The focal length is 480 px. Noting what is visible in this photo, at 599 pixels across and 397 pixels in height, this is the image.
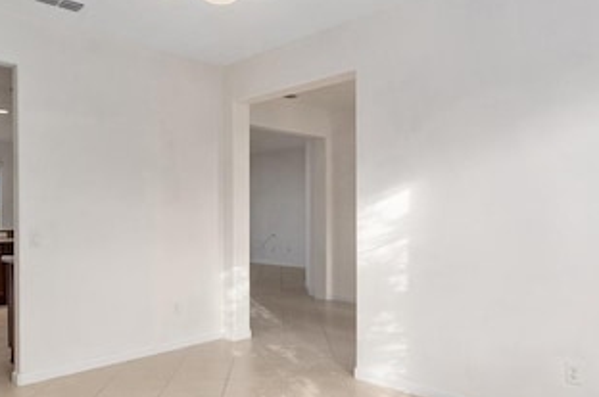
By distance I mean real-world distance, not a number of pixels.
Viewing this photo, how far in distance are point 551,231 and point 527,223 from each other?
139 millimetres

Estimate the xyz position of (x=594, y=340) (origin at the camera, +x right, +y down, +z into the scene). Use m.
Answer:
(1.58, 0.77, 2.63)

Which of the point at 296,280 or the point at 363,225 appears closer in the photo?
the point at 363,225

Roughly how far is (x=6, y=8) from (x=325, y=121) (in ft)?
14.9

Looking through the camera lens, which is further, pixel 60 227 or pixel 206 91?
pixel 206 91

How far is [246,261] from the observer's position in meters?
4.91

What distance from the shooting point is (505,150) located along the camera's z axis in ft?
9.75

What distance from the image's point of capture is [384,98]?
11.7 feet

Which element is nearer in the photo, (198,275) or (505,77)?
(505,77)

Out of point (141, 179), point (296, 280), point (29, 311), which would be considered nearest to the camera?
point (29, 311)

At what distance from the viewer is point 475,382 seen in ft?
10.1

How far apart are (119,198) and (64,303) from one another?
97 cm

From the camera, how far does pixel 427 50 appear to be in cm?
336

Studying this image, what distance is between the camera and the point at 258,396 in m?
3.29

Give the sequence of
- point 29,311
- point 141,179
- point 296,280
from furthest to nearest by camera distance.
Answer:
point 296,280, point 141,179, point 29,311

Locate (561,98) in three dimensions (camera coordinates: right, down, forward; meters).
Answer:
(1.46, -0.55, 2.77)

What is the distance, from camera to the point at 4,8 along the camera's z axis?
3.43 m

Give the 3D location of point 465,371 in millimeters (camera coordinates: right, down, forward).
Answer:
(1063, 1124, 3116)

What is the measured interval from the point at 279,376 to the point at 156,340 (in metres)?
1.30

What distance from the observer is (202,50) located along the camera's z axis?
4.41 m

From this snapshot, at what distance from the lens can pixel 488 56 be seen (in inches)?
121

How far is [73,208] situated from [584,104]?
3.58 metres

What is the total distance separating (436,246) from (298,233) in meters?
7.64
